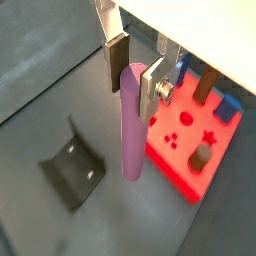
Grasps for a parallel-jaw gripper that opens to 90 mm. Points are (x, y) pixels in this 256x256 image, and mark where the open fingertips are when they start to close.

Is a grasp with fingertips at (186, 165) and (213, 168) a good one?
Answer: Yes

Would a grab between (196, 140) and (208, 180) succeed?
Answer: Yes

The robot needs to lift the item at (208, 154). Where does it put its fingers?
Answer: [[189, 148], [208, 171]]

